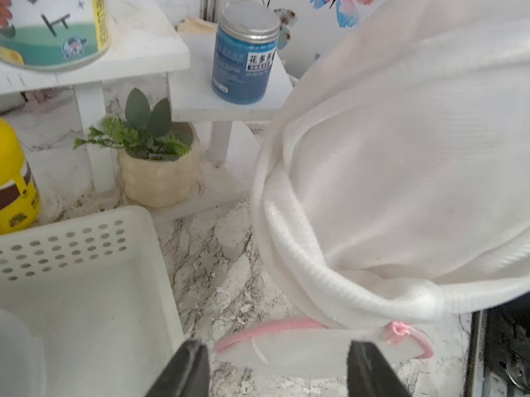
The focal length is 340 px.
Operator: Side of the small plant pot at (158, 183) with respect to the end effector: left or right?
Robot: Looks like left.
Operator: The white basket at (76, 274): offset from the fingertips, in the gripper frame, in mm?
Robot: Move the gripper 210 mm left, 173 mm down and 209 mm forward.
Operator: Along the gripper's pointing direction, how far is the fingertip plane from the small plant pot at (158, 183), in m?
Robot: 0.289 m.
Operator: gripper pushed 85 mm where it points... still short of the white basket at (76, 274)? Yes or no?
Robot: yes
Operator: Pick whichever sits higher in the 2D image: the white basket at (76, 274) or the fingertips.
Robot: In the 2D image, the white basket at (76, 274) appears higher than the fingertips.
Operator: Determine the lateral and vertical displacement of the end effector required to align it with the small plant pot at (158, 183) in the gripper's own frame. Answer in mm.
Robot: You'd move 139 mm left and 115 mm down.
